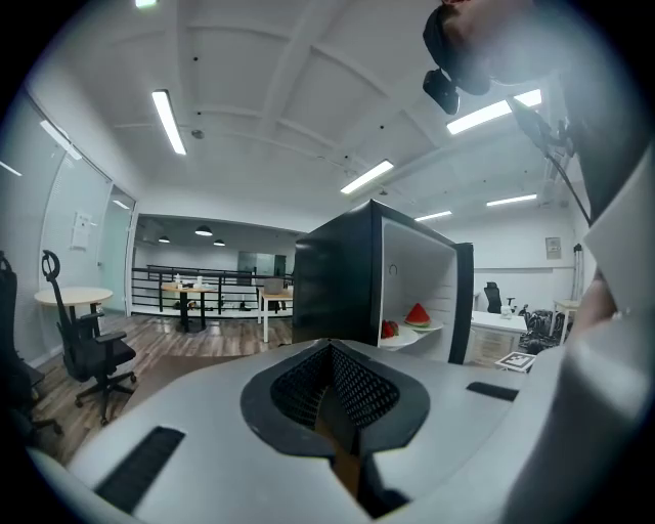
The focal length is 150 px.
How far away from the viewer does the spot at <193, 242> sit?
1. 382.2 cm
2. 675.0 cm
1. 382.2 cm
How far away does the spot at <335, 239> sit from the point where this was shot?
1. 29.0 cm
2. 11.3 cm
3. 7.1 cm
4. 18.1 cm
1. 29.0 cm
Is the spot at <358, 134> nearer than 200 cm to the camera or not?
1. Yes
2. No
2. No
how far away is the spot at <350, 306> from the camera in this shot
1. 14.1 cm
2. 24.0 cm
2. 24.0 cm
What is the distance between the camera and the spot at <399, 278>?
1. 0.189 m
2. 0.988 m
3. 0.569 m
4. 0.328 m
3. 0.569 m
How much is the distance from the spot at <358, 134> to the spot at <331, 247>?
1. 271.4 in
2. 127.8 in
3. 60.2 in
2. 127.8 in
